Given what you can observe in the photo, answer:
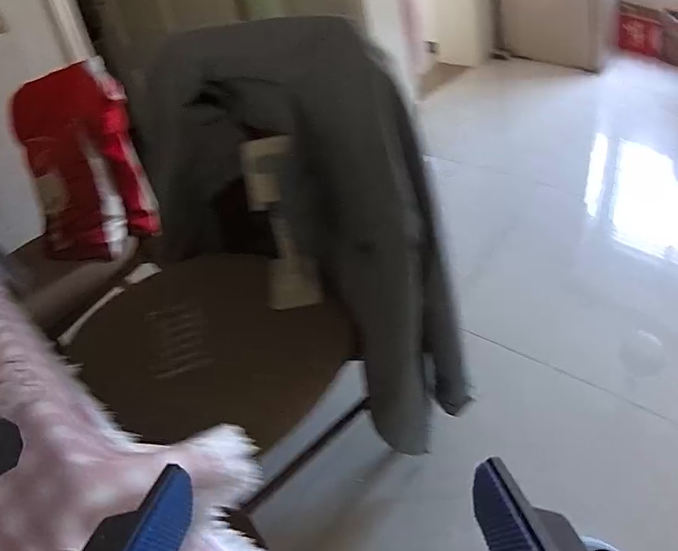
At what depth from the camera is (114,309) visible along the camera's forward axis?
72.7cm

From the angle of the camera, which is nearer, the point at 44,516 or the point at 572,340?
the point at 44,516

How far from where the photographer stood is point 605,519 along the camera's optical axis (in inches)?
27.85

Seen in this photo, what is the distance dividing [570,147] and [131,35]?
7.016 ft

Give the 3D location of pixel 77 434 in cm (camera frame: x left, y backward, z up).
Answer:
(13.5, -20.6, -7.7)

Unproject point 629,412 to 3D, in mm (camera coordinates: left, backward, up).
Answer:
(-642, -869, -275)

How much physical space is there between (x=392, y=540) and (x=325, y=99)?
2.412 feet

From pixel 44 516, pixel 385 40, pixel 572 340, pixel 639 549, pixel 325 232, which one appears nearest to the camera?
pixel 44 516

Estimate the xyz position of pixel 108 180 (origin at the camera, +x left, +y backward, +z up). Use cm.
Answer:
(46.6, -88.1, 21.0)

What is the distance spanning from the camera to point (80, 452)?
0.626ft

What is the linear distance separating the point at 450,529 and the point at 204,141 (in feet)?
2.595

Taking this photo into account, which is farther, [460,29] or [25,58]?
[460,29]

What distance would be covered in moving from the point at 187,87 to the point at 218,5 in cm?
157.4

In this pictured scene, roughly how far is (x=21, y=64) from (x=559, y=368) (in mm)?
1703

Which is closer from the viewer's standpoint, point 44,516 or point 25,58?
point 44,516

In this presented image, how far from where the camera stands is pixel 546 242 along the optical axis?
52.70 inches

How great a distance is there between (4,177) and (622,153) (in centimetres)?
229.1

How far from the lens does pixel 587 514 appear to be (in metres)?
0.724

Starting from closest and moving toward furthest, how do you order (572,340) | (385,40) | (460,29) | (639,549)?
(639,549) < (572,340) < (385,40) < (460,29)

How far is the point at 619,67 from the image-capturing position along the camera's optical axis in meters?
2.653

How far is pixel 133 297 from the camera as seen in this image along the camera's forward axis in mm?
747

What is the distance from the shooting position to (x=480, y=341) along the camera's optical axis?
1.093m

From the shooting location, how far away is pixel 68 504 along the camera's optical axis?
0.544 ft
